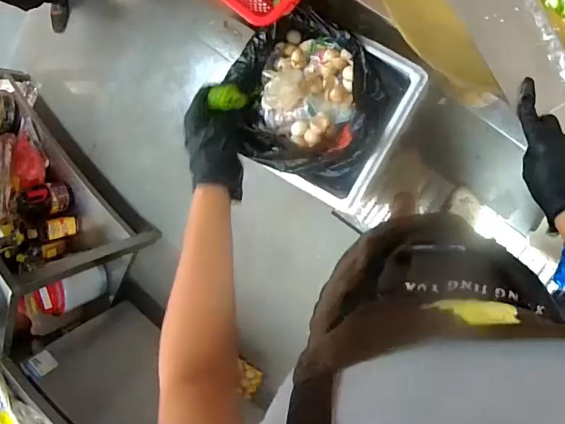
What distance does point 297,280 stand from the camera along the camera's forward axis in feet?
5.445

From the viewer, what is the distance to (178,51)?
1611 mm

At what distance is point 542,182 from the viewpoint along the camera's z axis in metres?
0.408

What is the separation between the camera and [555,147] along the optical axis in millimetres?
413

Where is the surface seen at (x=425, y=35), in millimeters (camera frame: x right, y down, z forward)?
(173, -228, 527)

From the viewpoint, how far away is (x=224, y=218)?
0.472 m

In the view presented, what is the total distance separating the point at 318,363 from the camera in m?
0.251

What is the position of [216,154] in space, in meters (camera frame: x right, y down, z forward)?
(-0.072, -0.059, 0.482)

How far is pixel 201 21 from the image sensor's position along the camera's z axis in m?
1.571

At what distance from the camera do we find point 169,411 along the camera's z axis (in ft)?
1.161

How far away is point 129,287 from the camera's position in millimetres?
1667
